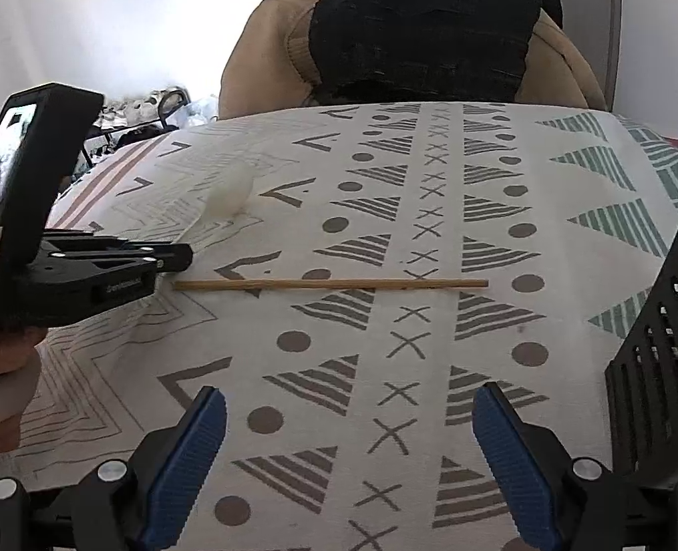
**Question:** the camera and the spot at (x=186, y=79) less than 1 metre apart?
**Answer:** No.

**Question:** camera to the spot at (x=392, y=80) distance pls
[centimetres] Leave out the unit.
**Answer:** 45.1

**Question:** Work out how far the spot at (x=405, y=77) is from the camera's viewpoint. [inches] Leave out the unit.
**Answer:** 17.6

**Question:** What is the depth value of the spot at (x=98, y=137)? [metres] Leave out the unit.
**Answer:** 1.747

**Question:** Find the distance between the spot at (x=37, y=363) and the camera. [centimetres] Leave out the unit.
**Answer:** 15.5

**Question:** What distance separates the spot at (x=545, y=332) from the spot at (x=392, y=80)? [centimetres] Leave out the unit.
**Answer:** 37.4

